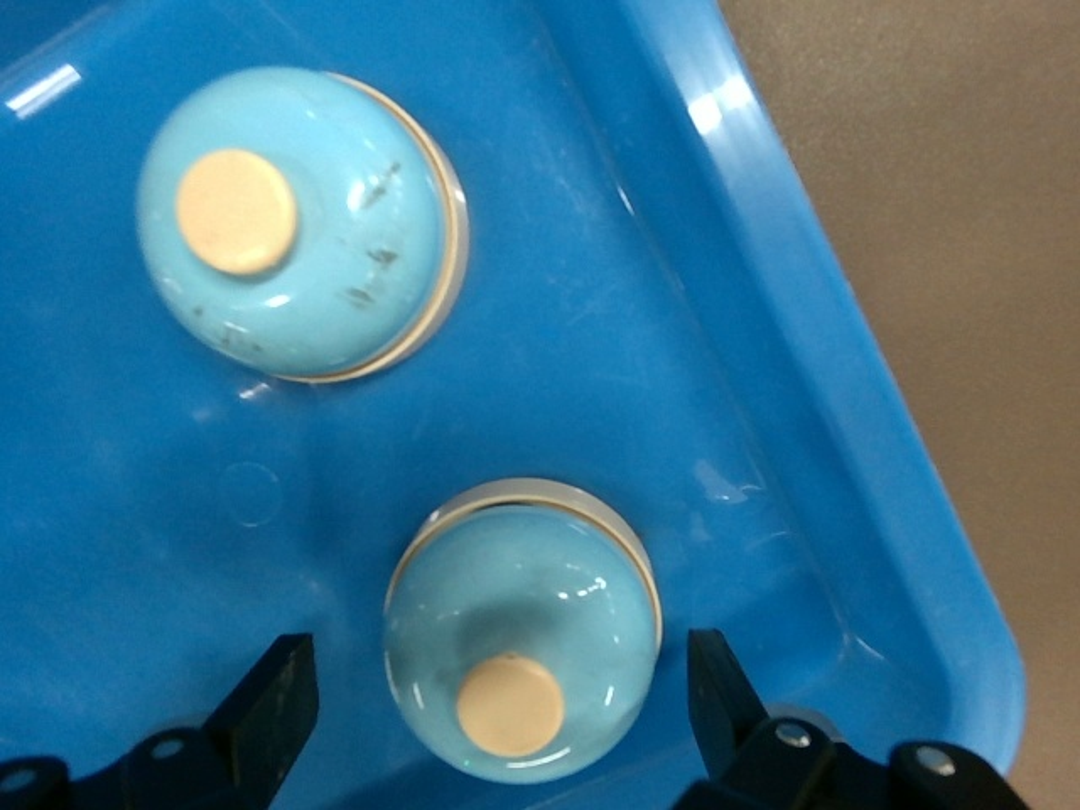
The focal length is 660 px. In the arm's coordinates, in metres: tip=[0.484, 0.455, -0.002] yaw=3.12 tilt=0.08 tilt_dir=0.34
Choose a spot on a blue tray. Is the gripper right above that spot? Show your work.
Blue tray: pixel (653, 345)
Spot straight below the gripper: (500, 645)
Offset right in the picture ≈ 0.037 m
Offset up in the picture ≈ 0.075 m
Picture right, in the arm's axes = (cos(yaw), sin(yaw)) = (cos(3.12), sin(3.12)) = (-1.000, 0.022)
Picture up, in the arm's axes = (-sin(yaw), cos(yaw)) = (-0.022, -1.000)
Move = offset right × picture right + offset up × picture up = 0.037 × (-1.000, 0.022) + 0.075 × (-0.022, -1.000) = (-0.039, -0.074) m
Goal = tip + move = (0.484, 0.455) + (-0.039, -0.074) = (0.445, 0.381) m
Length of the move = √((-0.039)² + (-0.074)²) = 0.084 m
Lined up (within 0.02 m)? 0.084 ≥ 0.02, so no
